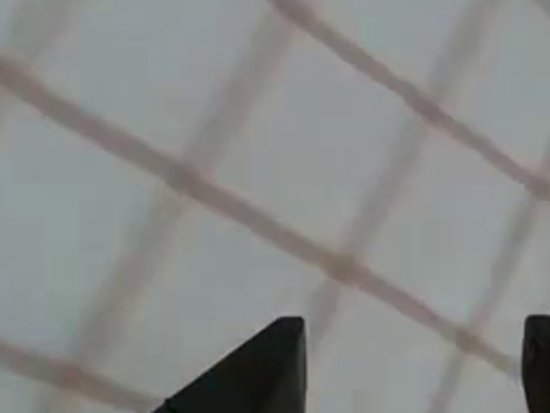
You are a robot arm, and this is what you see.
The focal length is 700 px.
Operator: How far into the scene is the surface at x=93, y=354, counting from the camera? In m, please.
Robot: I'd estimate 0.199 meters.
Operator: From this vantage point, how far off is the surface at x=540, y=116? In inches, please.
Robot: Approximately 9.9 inches.
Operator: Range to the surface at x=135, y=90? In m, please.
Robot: I'd say 0.206 meters.
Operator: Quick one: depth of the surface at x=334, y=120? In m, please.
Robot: Approximately 0.225 meters.
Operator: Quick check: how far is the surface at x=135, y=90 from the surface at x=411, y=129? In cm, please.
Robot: It comes to 9.1 centimeters.
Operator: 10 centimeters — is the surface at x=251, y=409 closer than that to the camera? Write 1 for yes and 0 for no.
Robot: 1
